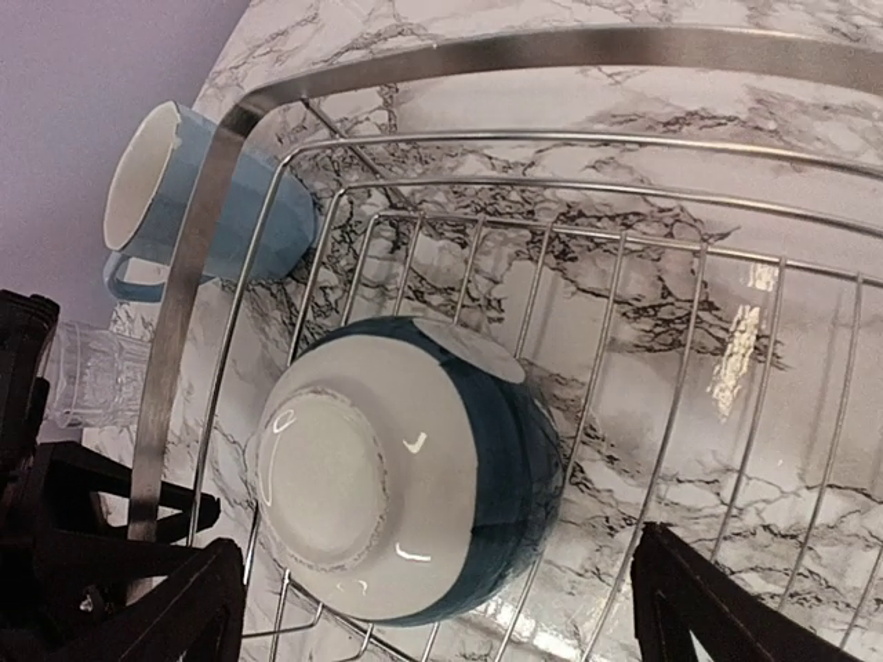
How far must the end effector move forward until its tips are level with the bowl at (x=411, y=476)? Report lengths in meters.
0.029 meters
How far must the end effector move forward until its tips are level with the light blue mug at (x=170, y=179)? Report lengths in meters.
0.135 meters
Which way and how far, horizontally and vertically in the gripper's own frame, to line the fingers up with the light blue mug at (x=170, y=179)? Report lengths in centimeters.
11.7 centimeters to the left, then 6.6 centimeters up
